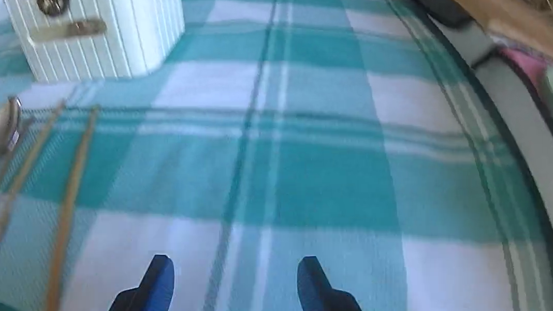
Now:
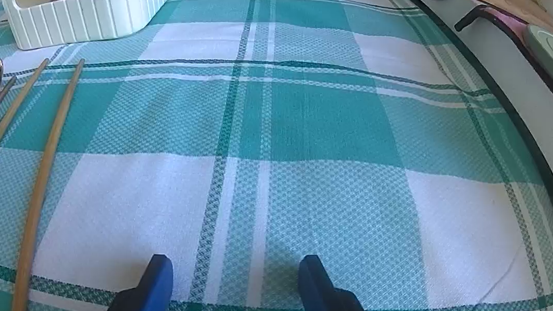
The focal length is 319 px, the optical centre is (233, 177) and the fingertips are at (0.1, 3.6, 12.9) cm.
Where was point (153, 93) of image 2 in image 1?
[166, 149]
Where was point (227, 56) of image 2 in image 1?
[239, 105]
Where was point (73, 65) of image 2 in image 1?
[89, 109]
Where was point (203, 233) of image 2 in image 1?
[207, 299]
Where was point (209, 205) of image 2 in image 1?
[214, 272]
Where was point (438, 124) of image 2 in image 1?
[443, 183]
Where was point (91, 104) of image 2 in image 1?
[107, 157]
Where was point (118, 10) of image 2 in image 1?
[132, 52]
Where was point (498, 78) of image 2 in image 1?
[511, 124]
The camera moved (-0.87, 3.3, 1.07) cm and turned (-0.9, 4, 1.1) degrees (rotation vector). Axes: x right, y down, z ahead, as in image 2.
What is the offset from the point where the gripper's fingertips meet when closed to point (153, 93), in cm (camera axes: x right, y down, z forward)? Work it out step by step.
In image 1: (166, 149)
Lens distortion: small
Without the rotation = (166, 149) rotated by (0.9, -4, -1.1) degrees = (142, 145)
Shift in y = 145 - 93 = 52 px
Pixels from centre = 145 - 177 = -32 px
Depth = (focal length · move down - pixels from centre · move ahead) / shift = (319 · 3.3 - (-32) · 1.07) / 52 = (1052.7 - (-34.24)) / 52 = 1086.94 / 52 = 20.9 cm
Right of the camera ≈ -5.5 cm
Down from the camera ≈ -5.8 cm
From the fingertips = (right, down, depth) - fingertips = (-5.5, -5.8, 20.9) - (0.1, 3.6, 12.9) = (-5.6, -9.4, 8.0) cm
Would the fingertips close on that exact spot? no
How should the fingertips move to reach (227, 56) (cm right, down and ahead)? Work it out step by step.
In image 1: (239, 105)
Lens distortion: too large to triangulate
Depth by eye ≈ 23.0 cm
Right of the camera ≈ -0.5 cm
Down from the camera ≈ -9.2 cm
From the fingertips = (right, down, depth) - fingertips = (-0.5, -9.2, 23.0) - (0.1, 3.6, 12.9) = (-0.6, -12.8, 10.1) cm
Would the fingertips close on that exact spot? no
